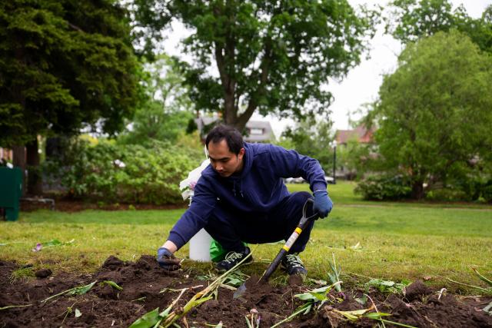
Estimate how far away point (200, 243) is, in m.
4.324
